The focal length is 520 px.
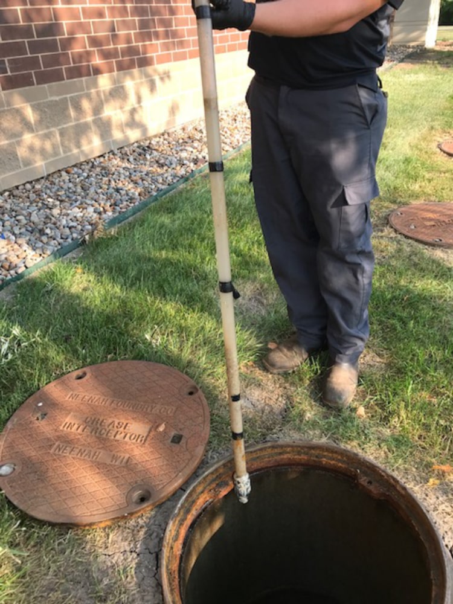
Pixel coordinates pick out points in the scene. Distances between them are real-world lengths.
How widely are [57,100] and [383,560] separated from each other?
168 inches

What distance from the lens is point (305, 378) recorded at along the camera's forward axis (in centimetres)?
231

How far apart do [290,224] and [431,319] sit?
38.5 inches

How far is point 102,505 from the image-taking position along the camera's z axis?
5.73ft

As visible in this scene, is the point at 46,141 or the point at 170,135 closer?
the point at 46,141

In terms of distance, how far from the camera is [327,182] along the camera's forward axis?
1.90 meters

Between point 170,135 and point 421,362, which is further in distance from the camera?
point 170,135

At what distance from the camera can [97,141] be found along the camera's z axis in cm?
504

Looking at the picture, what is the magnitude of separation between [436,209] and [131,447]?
2.96m

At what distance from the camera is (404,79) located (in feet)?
30.7

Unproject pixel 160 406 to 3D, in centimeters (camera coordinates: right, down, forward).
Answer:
(-27, 43, 213)

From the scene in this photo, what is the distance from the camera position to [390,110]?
22.7 feet

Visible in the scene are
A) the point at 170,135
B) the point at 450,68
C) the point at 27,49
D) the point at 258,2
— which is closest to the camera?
the point at 258,2

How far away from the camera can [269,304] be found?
2830 millimetres

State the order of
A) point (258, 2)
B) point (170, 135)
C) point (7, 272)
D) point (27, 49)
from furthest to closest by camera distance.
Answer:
1. point (170, 135)
2. point (27, 49)
3. point (7, 272)
4. point (258, 2)

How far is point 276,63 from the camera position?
5.98ft

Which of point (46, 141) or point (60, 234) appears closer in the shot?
point (60, 234)

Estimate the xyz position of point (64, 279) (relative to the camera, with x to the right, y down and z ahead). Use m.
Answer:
(-0.95, -0.13, 3.03)

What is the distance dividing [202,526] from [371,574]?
2.24ft

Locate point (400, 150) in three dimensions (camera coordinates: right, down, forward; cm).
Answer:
(176, -154, 524)

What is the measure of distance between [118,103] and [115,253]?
2.53 metres

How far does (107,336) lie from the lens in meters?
2.54

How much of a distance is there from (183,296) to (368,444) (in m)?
1.28
